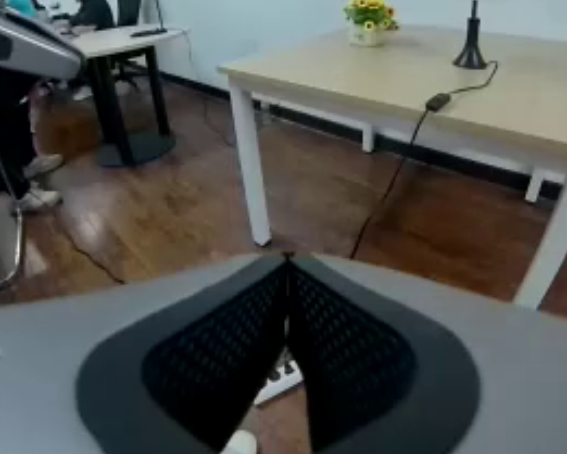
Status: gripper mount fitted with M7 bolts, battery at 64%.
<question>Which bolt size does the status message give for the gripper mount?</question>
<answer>M7 bolts</answer>
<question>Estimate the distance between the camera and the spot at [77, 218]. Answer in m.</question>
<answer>1.45</answer>
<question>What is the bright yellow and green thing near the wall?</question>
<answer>It is a small pot of yellow flowers with green leaves.</answer>
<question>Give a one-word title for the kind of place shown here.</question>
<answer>Office</answer>
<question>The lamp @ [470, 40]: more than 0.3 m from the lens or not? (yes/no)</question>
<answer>yes</answer>
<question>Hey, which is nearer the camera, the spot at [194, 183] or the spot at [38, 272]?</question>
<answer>spot at [38, 272]</answer>
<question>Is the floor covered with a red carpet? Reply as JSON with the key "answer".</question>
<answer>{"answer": "no"}</answer>
